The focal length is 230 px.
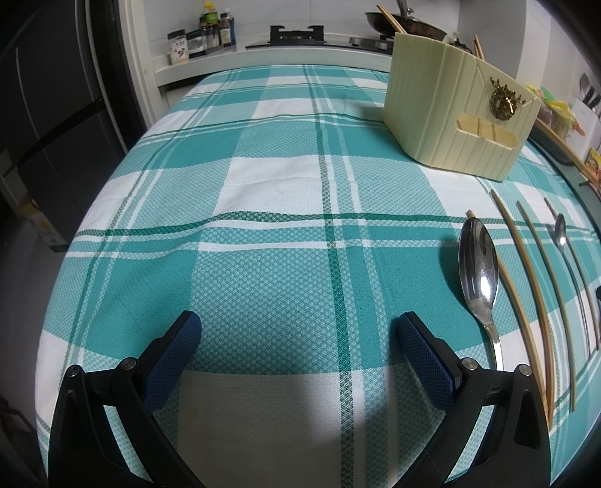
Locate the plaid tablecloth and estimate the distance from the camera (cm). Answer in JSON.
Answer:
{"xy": [262, 195], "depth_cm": 16.0}

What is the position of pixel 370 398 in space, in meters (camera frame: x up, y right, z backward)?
(-0.068, 0.033, -0.086)

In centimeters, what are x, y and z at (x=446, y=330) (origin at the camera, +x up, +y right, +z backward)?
(-4.5, 8.2, -10.3)

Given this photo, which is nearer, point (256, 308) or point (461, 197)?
point (256, 308)

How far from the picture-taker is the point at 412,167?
18.9cm

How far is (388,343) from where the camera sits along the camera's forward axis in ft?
0.335

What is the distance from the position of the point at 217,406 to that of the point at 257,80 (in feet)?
1.663

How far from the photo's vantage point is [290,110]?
25.9 centimetres

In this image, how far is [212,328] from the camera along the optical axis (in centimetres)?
10.6

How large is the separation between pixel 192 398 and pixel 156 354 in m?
0.035

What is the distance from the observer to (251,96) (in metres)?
0.306

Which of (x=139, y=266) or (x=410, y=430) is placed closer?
(x=410, y=430)

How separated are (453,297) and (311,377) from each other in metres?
0.095

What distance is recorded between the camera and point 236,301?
11.5cm

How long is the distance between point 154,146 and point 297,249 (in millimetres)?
228

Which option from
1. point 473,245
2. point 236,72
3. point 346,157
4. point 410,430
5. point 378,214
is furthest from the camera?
point 236,72

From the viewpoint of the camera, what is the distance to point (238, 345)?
0.102 m

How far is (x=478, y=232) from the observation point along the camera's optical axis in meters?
0.113
